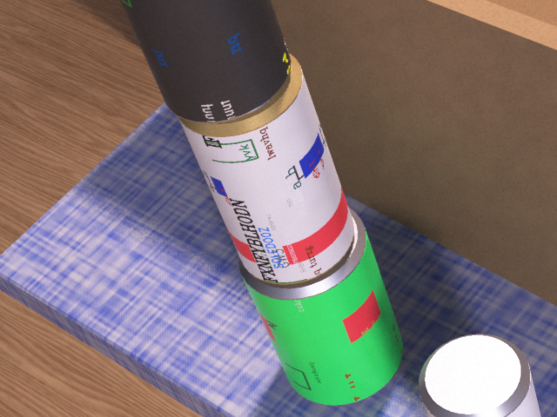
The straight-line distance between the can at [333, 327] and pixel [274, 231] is 3.3 inches.
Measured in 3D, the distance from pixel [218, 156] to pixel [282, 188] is 1.5 inches.
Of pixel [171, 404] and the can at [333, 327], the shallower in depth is the can at [333, 327].
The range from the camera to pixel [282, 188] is 27.1 inches.
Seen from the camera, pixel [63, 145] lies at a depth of 101.0 inches.
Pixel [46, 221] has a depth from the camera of 39.4 inches.
